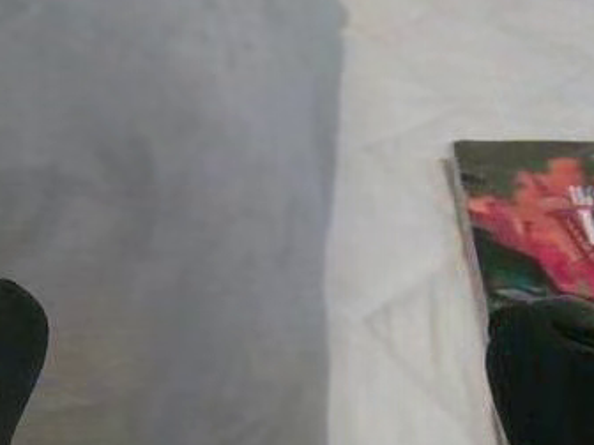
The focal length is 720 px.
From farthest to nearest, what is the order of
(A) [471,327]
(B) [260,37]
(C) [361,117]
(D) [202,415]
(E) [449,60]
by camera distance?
(E) [449,60] > (C) [361,117] > (A) [471,327] > (B) [260,37] > (D) [202,415]

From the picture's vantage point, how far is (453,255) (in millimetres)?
351

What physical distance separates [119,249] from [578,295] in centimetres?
23.0

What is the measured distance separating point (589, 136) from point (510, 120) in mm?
45

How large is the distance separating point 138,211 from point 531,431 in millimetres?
117

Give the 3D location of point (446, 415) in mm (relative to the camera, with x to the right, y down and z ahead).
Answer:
(57, 75, 280)

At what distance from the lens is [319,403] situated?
0.22 m

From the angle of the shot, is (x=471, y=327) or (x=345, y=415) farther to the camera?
(x=471, y=327)

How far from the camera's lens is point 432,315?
318 mm

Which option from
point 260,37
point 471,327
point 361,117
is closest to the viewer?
point 260,37

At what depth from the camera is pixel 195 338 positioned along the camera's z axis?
18.2cm

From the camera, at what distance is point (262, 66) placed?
10.05 inches

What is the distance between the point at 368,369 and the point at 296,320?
3.22 inches

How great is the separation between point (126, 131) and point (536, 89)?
0.35m

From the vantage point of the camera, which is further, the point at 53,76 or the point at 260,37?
the point at 260,37

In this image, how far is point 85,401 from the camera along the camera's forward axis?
0.16 metres

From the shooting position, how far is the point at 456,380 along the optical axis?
0.962 ft

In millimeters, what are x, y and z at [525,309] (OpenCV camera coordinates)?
(29, 12, 97)

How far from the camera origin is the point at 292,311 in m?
0.22

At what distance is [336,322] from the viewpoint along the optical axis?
0.31m

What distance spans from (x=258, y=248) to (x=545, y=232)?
199mm

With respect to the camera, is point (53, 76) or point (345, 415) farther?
point (345, 415)

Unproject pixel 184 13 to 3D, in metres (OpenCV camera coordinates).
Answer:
(-0.036, -0.066, 0.230)
